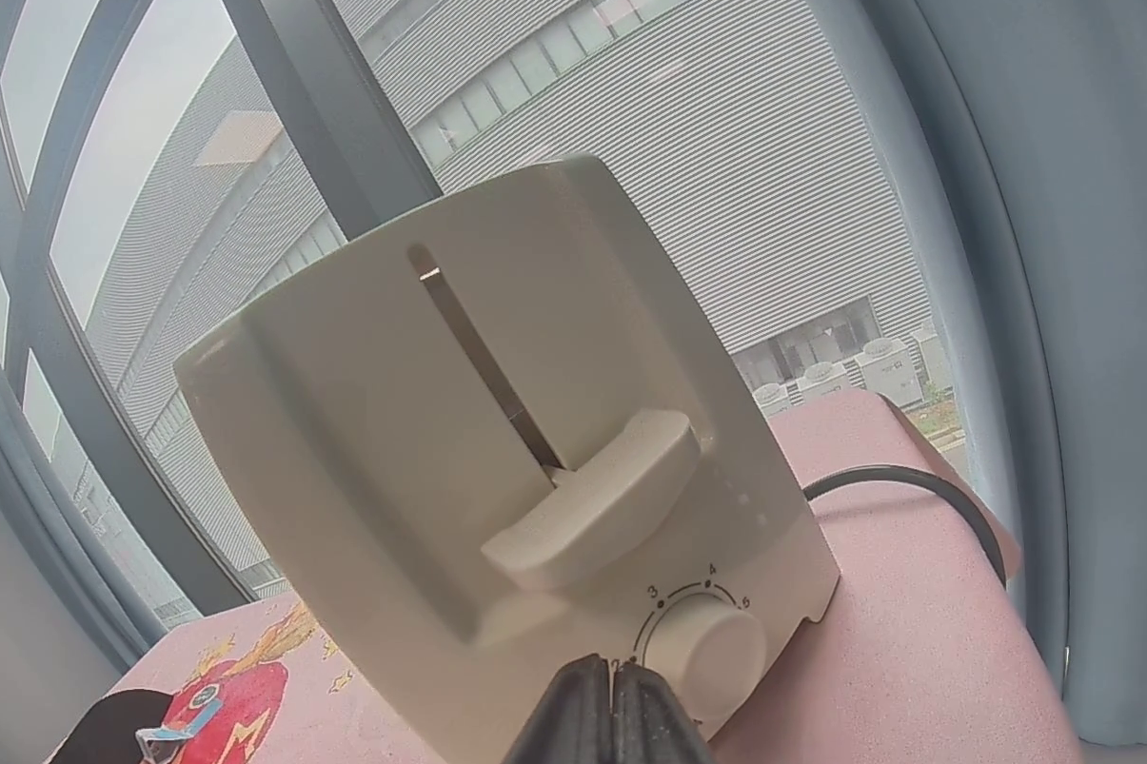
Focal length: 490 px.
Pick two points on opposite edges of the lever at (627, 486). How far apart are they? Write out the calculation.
True size ≈ 4.7 cm
Endpoints: (508, 577), (695, 435)
Size in pixels = √((695 − 508)² + (577 − 435)²) = 235 px
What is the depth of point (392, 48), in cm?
54.9
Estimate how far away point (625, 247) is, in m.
0.117
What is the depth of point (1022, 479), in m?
0.406
